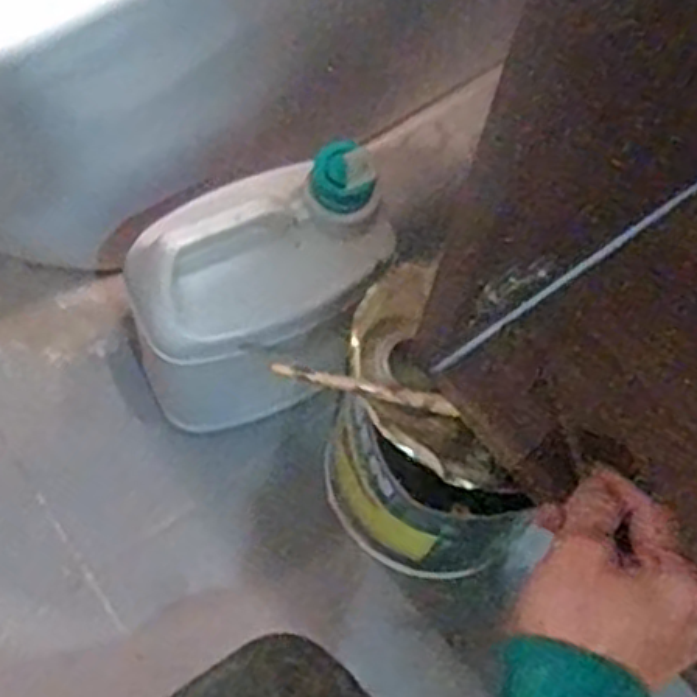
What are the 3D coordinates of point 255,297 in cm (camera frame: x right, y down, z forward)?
(-5.9, -3.2, 63.1)

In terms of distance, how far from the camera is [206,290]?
2.033 ft

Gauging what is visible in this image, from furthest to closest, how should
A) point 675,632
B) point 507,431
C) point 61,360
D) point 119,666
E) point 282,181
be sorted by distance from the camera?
1. point 61,360
2. point 119,666
3. point 282,181
4. point 507,431
5. point 675,632

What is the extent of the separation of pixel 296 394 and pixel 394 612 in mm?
174

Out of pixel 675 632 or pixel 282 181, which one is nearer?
pixel 675 632

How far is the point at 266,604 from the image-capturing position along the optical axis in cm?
72.9

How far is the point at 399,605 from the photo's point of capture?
2.378 ft

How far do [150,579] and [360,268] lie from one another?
281 mm

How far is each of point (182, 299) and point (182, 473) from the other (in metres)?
0.20

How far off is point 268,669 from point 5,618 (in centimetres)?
22.6

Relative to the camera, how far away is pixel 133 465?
2.525 ft

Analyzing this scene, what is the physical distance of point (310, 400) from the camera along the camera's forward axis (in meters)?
0.78

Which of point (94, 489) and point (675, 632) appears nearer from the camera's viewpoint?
point (675, 632)

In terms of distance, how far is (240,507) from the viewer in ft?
2.47

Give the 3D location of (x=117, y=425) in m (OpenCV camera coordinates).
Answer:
(-0.180, 0.060, 0.779)

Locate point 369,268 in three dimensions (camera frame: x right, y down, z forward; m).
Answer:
(0.013, -0.052, 0.649)

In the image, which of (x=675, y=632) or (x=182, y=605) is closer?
(x=675, y=632)

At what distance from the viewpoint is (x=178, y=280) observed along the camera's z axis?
2.006 ft

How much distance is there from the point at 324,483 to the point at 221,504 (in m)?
0.08

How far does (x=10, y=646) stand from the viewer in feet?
2.34

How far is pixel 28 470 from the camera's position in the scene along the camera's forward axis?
766 mm

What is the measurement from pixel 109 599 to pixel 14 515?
0.10 m

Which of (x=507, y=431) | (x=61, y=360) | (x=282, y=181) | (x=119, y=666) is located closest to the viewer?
(x=507, y=431)
